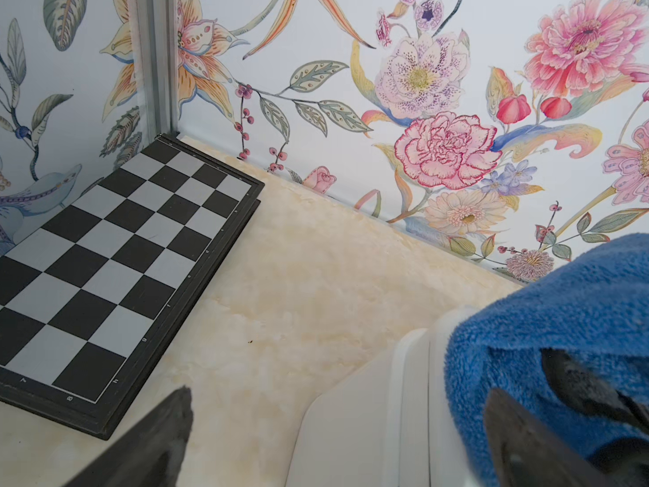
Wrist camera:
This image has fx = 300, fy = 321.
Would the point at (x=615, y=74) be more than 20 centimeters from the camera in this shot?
yes

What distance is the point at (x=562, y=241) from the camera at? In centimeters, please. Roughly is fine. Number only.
53

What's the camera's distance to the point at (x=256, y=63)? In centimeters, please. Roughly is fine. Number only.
43

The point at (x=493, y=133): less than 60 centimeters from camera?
yes

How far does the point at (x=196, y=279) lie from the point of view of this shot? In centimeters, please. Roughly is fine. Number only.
33

